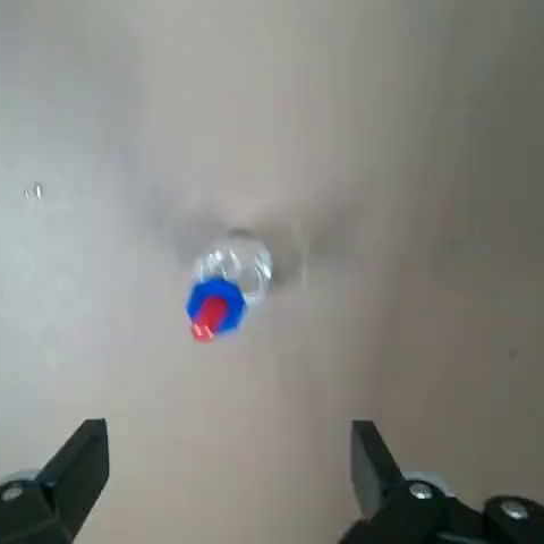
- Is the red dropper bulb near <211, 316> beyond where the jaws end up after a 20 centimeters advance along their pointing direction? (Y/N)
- N
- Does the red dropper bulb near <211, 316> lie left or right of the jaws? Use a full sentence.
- With respect to the fingers, the red dropper bulb near <211, 316> is located on the left.
